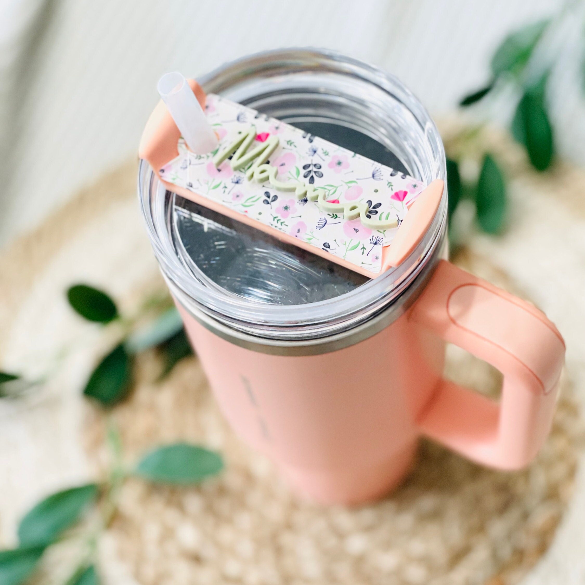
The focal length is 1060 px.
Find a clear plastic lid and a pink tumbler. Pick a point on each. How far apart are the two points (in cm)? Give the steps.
Clear plastic lid: pixel (258, 258), depth ~ 36.5 cm
Pink tumbler: pixel (342, 323), depth ~ 34.8 cm
Difference in the image plane ~ 3.6 cm
Depth difference = 36.5 - 34.8 = 1.7 cm
Total distance = sqrt(difference in the image plane**2 + depth difference**2) = sqrt(3.6**2 + 1.7**2) = 4.0 cm
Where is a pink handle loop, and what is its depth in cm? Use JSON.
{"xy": [507, 353], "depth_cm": 34.7}
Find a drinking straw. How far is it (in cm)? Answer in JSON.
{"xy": [187, 113], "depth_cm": 35.7}
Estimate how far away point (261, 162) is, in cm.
36.3
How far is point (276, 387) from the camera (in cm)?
38.2
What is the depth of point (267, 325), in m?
0.35
